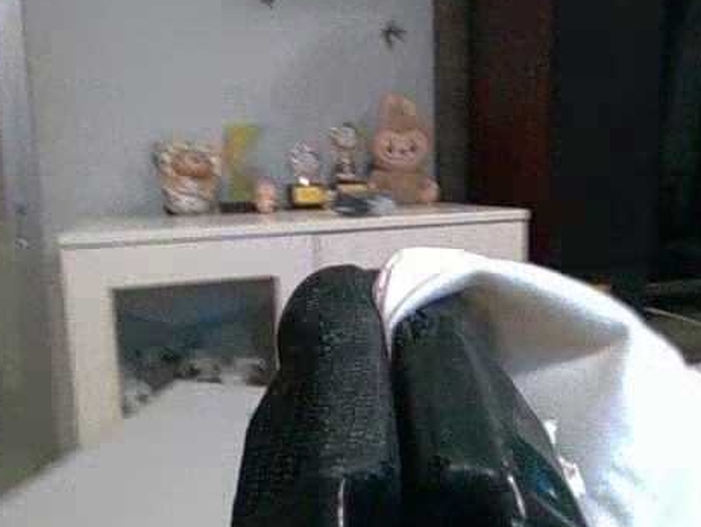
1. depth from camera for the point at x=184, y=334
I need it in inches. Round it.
About 37 inches
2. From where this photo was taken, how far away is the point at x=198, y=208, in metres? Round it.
About 1.17 metres
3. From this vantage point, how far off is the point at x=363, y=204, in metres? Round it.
About 0.99 metres
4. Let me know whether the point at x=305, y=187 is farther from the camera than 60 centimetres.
Yes
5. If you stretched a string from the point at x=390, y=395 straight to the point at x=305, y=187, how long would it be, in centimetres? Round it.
About 117 centimetres
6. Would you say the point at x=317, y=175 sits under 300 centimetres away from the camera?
Yes
